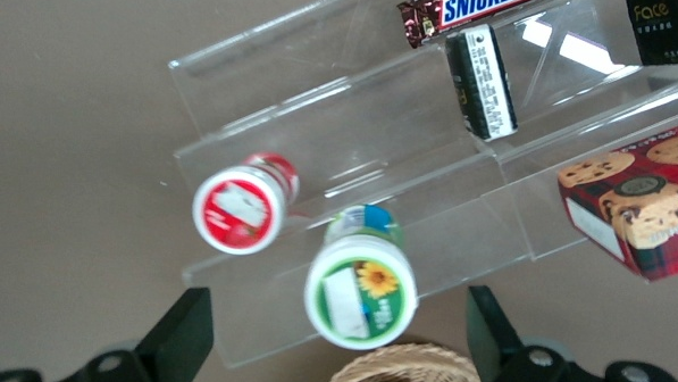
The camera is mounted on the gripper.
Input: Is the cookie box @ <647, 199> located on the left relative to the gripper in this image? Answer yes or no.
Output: no
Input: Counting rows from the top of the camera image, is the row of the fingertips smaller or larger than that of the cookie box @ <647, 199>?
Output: larger
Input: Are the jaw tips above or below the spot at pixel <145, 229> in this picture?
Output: below
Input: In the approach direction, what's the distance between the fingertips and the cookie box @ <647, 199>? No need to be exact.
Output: 0.06 meters
